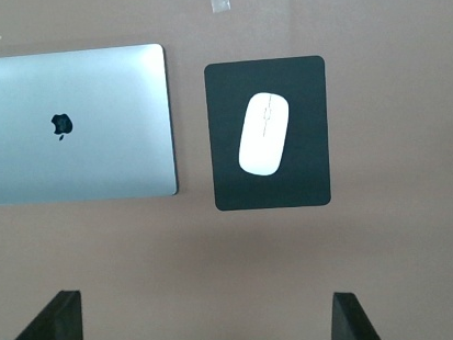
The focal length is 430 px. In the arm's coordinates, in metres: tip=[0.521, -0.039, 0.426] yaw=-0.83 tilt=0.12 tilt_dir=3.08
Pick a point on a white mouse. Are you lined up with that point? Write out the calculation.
White mouse: at (264, 131)
Where the gripper would land: (253, 134)
Gap right in the image ≈ 0.015 m
Gap up in the image ≈ 0.004 m
Image right, in the arm's axes = (cos(yaw), sin(yaw)) = (cos(-0.83), sin(-0.83)) = (0.675, -0.738)
Image up, in the arm's axes = (-sin(yaw), cos(yaw)) = (0.738, 0.675)
Move = gap right · image right + gap up · image up = 0.015 · (0.675, -0.738) + 0.004 · (0.738, 0.675) = (0.013, -0.008) m
Target = tip + move = (0.521, -0.039) + (0.013, -0.008) = (0.534, -0.047) m
Distance to move = √(0.013² + (-0.008)²) = 0.015 m
Lined up (within 0.02 m)? 0.015 < 0.02, so yes
